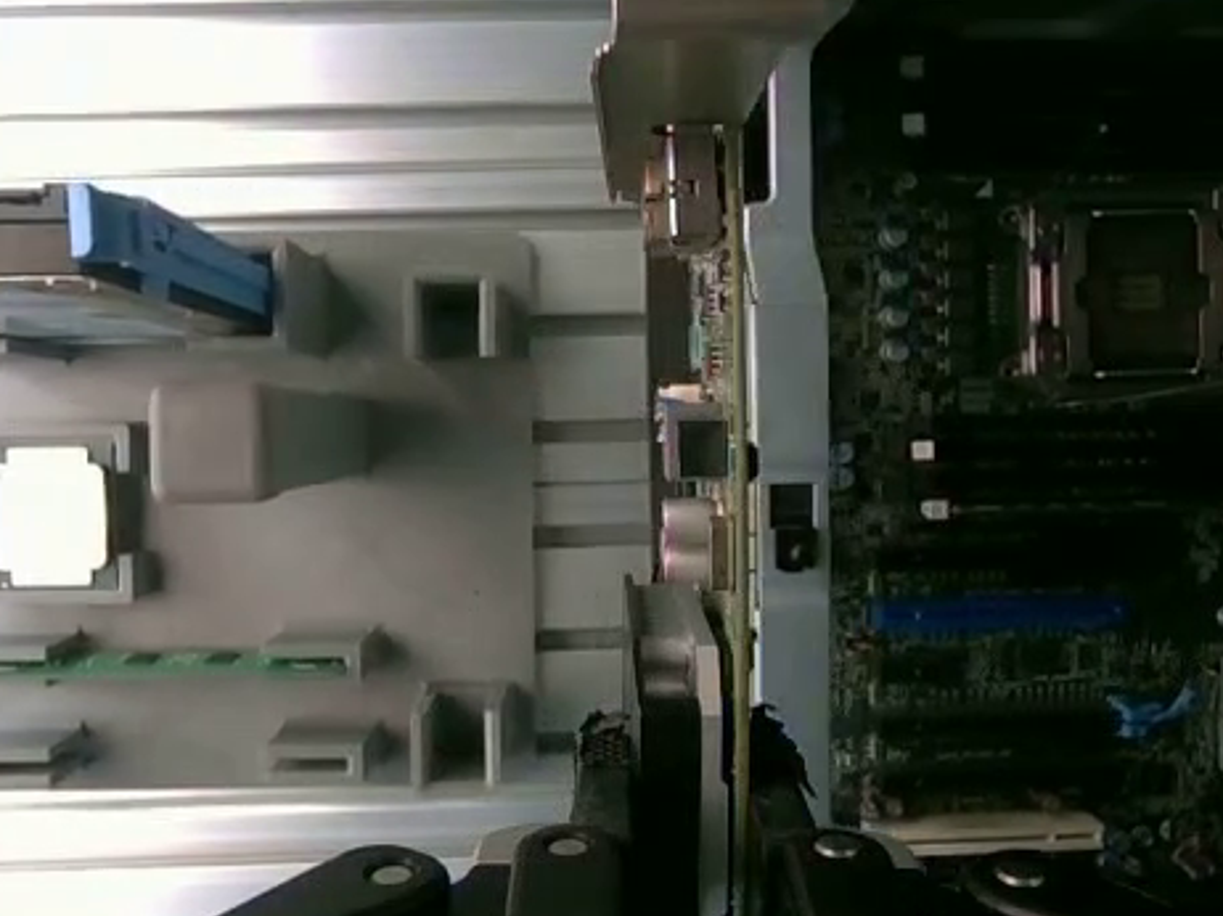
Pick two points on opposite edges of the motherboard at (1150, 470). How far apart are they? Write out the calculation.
True span ~ 30.6 cm
Opposite edges: (1150, 43), (1150, 872)
Apparent span = 872 - 43 = 829 px
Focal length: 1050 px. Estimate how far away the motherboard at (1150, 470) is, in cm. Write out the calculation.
Distance from the camera = focal length * true span / apparent span = 1050 * 30.6 / 829 = 38.8 cm
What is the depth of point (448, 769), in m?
0.367
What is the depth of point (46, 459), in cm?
37.0
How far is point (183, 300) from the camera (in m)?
0.292
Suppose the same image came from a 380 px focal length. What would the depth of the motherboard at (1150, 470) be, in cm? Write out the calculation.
Distance from the camera = focal length * true span / apparent span = 380 * 30.6 / 829 = 14.0 cm
